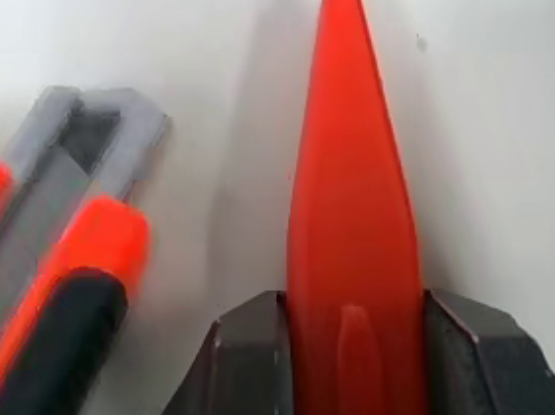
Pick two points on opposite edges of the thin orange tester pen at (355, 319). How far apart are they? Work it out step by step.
Actual span: about 1.5 cm
Edges: (289, 321), (422, 318)
Apparent span = sqrt((422 - 289)^2 + (321 - 318)^2) = 133 px
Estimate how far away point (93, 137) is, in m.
0.113
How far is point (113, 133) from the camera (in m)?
0.111
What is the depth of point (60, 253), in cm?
9.6
